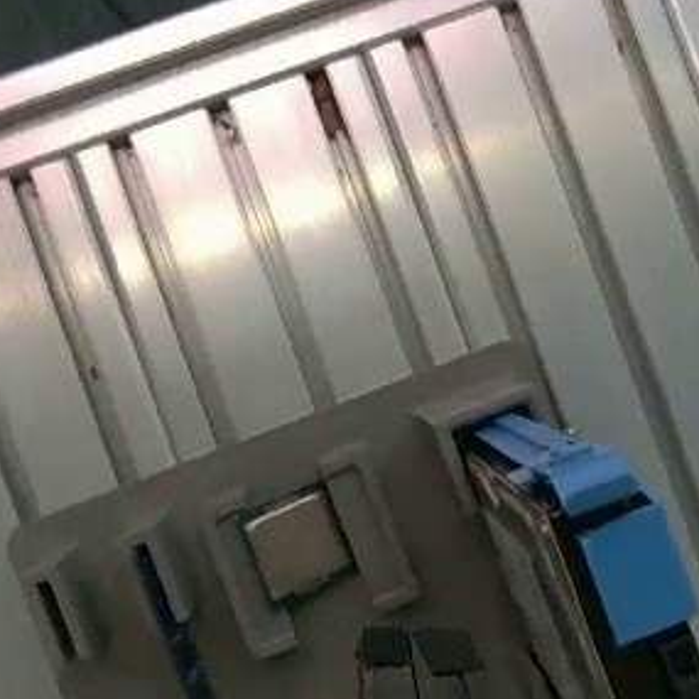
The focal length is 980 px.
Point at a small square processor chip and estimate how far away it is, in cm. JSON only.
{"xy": [300, 545], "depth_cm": 35.2}
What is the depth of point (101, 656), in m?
0.357
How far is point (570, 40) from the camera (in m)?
0.380
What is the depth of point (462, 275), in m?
0.375
